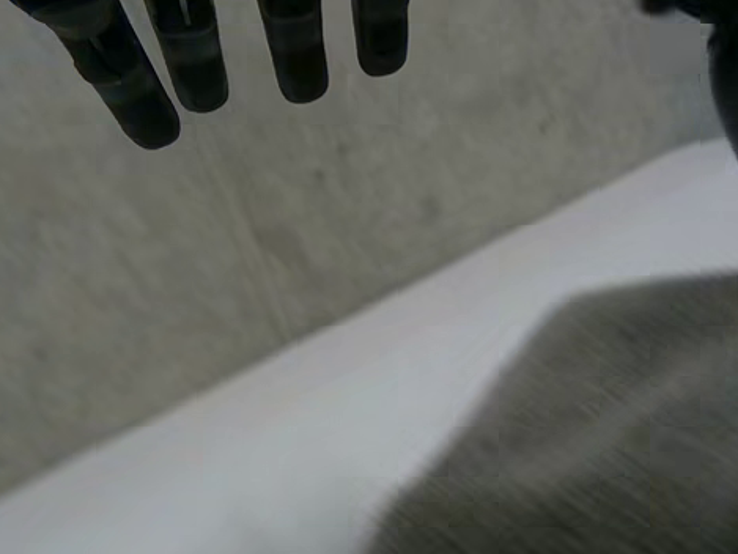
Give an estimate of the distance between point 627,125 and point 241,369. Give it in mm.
618 millimeters
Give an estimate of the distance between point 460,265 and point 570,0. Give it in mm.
390 millimeters
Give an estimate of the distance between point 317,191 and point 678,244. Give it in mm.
354 millimeters
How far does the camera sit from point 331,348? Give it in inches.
23.1 inches
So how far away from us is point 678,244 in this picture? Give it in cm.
52.8 centimeters
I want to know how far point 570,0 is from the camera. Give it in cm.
80.2 centimeters
